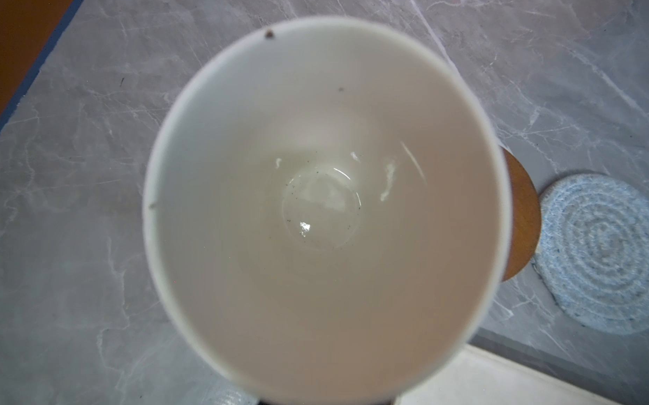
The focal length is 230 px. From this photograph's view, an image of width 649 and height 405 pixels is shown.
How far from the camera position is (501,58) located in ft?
0.71

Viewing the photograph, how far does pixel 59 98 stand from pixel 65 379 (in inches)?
8.44

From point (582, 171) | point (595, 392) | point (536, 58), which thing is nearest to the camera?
point (595, 392)

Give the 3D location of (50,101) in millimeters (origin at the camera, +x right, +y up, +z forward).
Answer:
(-244, 84, 201)

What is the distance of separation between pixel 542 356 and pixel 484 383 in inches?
1.85

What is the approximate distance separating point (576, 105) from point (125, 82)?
0.40m

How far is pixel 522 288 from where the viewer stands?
0.18 meters

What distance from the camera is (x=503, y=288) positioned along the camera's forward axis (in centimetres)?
17.6

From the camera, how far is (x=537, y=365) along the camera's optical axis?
0.548ft

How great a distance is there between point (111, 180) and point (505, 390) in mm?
326

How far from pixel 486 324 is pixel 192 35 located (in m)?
0.34

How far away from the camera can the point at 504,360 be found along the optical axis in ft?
0.52

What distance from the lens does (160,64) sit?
0.21m

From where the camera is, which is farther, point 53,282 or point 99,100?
point 99,100

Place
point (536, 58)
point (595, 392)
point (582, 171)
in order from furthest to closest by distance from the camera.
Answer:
point (536, 58) > point (582, 171) > point (595, 392)

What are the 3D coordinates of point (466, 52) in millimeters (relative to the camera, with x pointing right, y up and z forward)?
(130, 129, 217)

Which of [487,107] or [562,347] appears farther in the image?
[487,107]

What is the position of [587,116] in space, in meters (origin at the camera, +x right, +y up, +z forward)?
(0.225, 0.069, 0.206)

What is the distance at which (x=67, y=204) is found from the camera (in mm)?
184

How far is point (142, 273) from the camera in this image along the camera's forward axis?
0.574 feet

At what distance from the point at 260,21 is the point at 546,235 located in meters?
0.29

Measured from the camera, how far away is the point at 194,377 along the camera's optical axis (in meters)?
0.16

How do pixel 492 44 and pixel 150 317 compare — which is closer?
pixel 150 317
